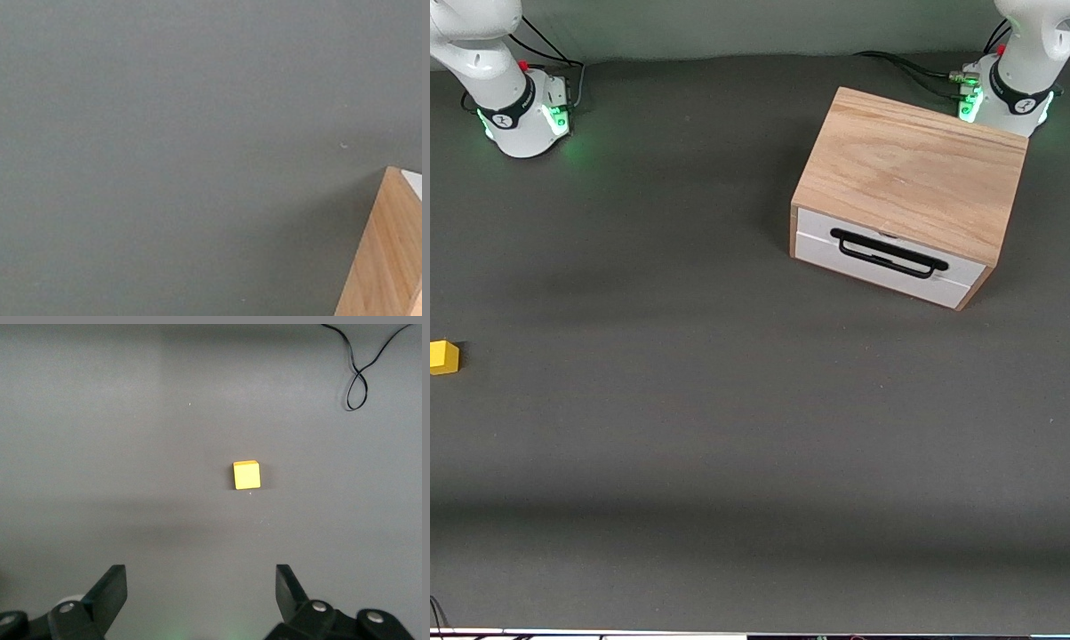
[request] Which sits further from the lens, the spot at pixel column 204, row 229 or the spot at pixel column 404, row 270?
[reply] The spot at pixel column 204, row 229.
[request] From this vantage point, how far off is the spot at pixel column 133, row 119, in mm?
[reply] About 607 millimetres.
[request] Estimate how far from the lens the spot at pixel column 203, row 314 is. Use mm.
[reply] About 665 millimetres.
